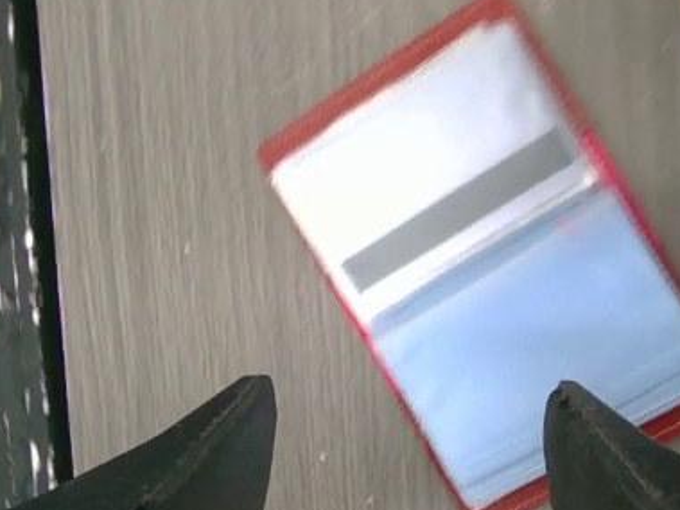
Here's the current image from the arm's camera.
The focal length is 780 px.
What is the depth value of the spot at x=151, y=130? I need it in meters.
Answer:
0.30
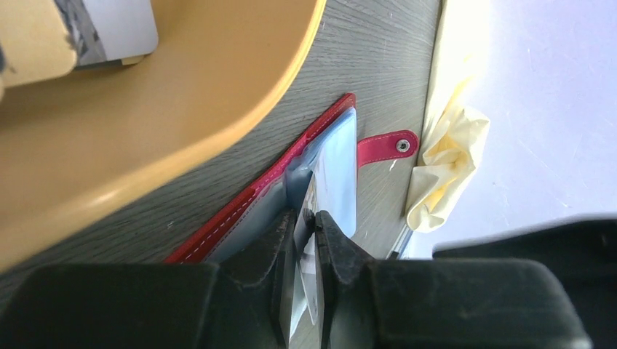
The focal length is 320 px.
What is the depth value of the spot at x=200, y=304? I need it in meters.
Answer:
0.03
